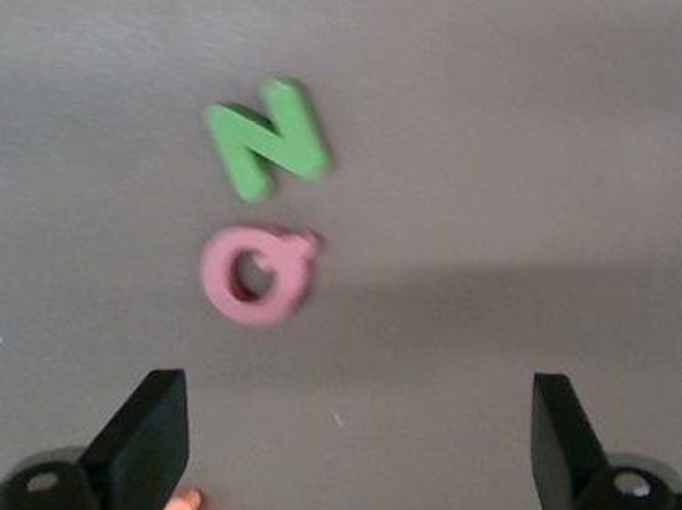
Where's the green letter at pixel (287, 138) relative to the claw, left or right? left
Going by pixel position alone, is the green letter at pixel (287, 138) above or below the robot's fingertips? above
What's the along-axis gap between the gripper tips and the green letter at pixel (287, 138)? 6.6 cm
